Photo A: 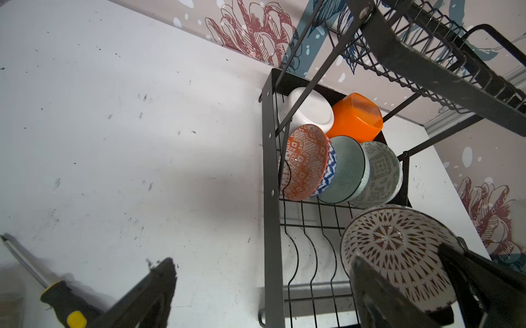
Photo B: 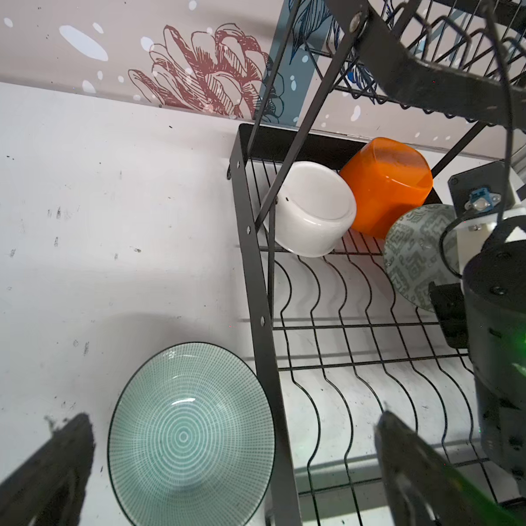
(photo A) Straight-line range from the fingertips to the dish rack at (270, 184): 179 mm.
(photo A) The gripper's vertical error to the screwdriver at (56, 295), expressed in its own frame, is 99 mm down.
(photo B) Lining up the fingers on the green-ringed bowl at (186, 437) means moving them 33 mm to the left and 129 mm down.
